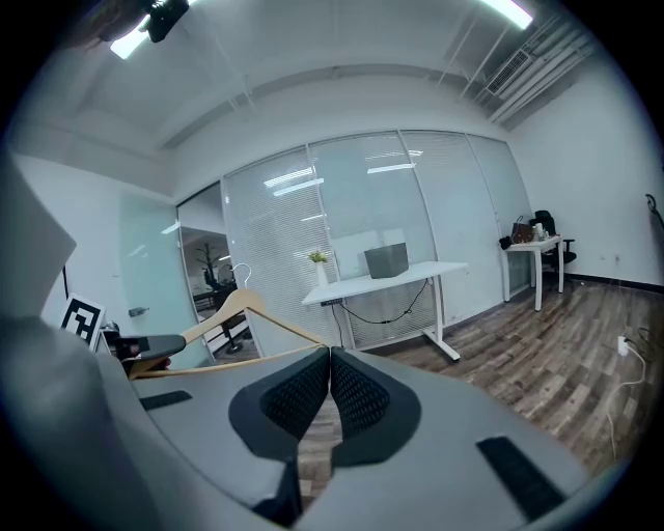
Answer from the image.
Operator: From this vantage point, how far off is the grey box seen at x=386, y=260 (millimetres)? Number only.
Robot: 1122
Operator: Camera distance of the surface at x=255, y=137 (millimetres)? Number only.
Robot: 1548
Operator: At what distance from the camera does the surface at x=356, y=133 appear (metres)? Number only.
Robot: 1.486
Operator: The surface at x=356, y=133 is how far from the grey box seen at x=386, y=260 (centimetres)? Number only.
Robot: 154.9
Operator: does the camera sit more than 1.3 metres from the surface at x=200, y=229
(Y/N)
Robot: Y
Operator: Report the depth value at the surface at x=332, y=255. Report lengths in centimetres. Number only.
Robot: 155.3
